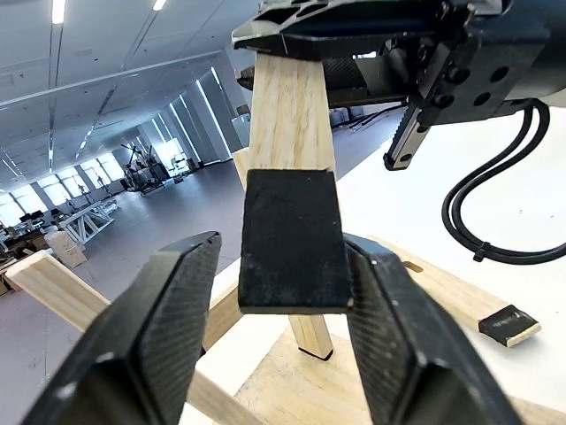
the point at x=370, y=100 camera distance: 0.14 m
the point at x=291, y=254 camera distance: 0.08 m
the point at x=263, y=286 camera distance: 0.08 m
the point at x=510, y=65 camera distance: 0.11 m
